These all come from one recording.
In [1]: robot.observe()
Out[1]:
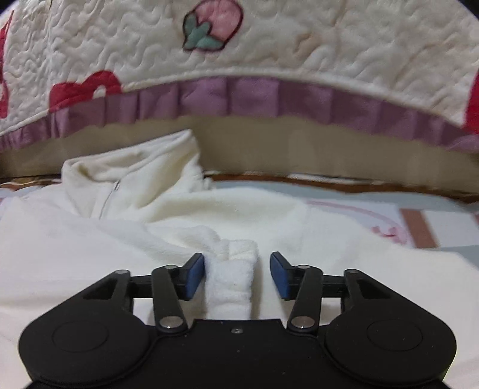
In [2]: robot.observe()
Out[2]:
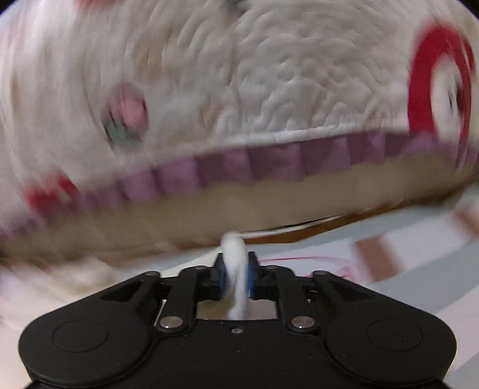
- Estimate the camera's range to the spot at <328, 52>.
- 17.6 centimetres
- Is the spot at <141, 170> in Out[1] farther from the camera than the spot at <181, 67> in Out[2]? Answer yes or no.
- Yes
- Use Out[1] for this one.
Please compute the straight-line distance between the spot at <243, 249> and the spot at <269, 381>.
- 10.6 centimetres
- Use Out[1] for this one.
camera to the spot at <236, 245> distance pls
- 14.4 centimetres
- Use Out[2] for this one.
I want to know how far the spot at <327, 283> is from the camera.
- 8.2 centimetres
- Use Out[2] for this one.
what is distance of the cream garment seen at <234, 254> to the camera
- 13.4 centimetres
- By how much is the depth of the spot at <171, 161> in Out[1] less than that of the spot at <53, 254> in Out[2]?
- 12.6 centimetres
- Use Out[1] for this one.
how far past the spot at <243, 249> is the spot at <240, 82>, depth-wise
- 6.6 centimetres
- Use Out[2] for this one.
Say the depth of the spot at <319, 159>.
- 23.9 centimetres
